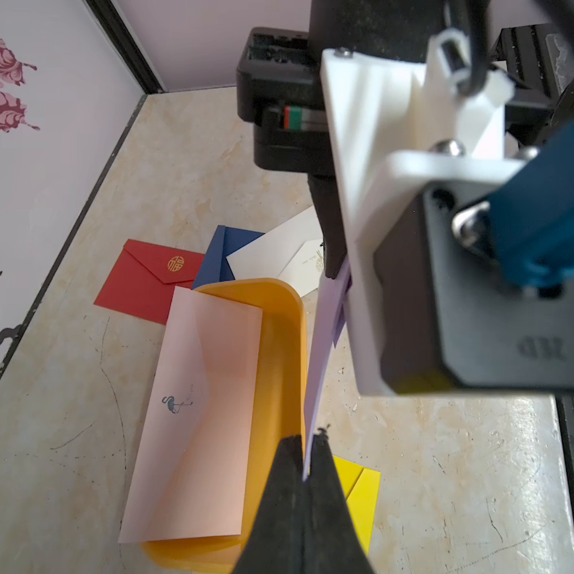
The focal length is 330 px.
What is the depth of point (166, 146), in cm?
63.0
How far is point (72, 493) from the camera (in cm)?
37.9
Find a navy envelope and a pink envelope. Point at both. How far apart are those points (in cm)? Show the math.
Navy envelope: at (231, 238), depth ≈ 49.3 cm
Pink envelope: at (192, 459), depth ≈ 31.2 cm
Difference in the image plane ≈ 21.5 cm
Depth difference = 49.3 − 31.2 = 18.1 cm
Distance = √(difference in the image plane² + depth difference²) = √(21.5² + 18.1²) = 28.1 cm
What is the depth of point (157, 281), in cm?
48.9
